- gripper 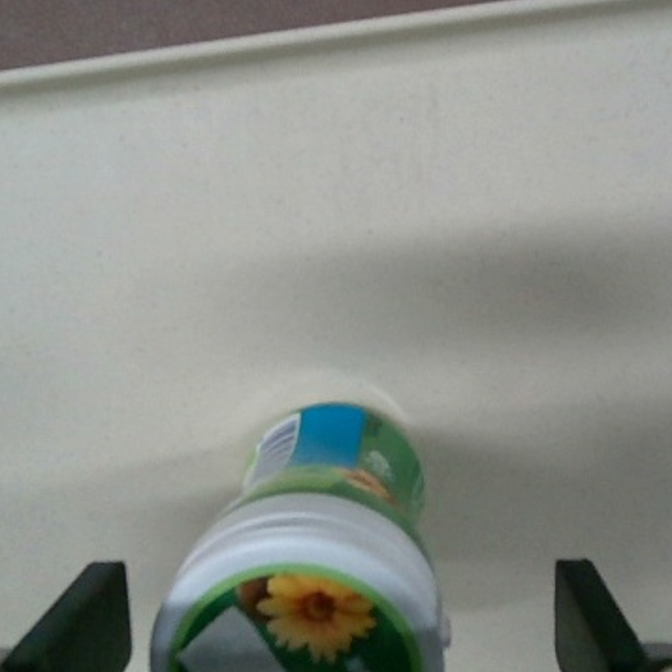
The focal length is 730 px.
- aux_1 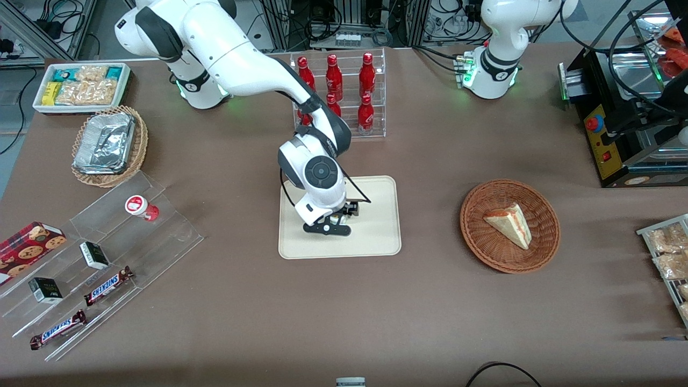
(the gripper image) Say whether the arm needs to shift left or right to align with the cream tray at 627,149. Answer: right
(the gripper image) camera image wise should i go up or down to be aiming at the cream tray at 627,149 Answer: up
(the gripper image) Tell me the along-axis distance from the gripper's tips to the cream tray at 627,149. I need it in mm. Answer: 53
